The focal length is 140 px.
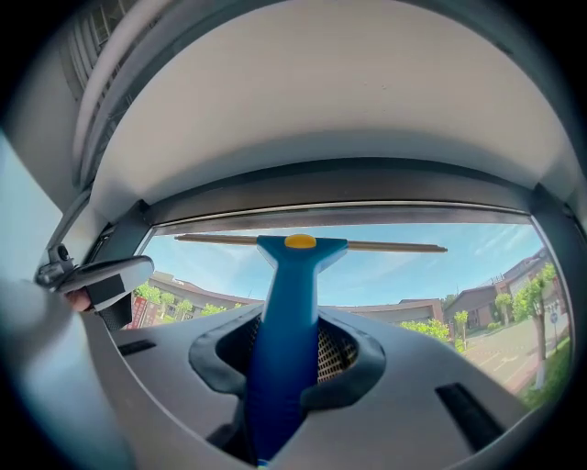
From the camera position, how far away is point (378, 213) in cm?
27.6

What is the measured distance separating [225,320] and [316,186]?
0.28 metres

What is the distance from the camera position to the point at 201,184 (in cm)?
33.7

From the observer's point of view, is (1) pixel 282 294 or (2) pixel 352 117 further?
(2) pixel 352 117

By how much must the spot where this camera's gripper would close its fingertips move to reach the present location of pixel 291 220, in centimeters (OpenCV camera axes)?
(1.2, -9.6, 22.9)

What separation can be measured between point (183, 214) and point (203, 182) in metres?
0.14

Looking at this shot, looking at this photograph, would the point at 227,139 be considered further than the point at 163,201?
No

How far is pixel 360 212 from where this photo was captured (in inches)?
11.13

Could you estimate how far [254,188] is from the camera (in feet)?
1.01

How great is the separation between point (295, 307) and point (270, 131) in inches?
11.15

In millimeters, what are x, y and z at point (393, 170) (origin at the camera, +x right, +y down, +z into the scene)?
(216, -141, 228)

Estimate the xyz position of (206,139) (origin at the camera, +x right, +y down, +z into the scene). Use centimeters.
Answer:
(-17.6, -21.2, 23.4)

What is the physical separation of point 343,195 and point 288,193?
0.382 ft

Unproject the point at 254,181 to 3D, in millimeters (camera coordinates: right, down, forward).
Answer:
(-80, -133, 303)

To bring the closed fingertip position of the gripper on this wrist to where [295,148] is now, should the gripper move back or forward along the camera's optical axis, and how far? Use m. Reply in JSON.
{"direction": "forward", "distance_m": 0.137}

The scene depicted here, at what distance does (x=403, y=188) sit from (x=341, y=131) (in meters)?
0.17

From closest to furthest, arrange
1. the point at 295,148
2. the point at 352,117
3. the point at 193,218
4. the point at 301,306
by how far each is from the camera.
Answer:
the point at 301,306 < the point at 352,117 < the point at 295,148 < the point at 193,218

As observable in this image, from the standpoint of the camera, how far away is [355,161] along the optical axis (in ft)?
0.80

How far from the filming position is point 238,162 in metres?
0.28

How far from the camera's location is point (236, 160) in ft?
0.90

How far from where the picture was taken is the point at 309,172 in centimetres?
27.1

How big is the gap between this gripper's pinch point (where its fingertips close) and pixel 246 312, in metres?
0.03

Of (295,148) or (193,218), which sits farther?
(193,218)

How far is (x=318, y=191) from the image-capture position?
0.28m

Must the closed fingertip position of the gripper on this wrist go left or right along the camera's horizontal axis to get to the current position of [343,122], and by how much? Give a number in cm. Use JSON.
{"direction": "right", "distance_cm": 10.2}

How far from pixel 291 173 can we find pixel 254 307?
0.27 meters

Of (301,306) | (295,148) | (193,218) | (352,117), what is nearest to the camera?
(301,306)
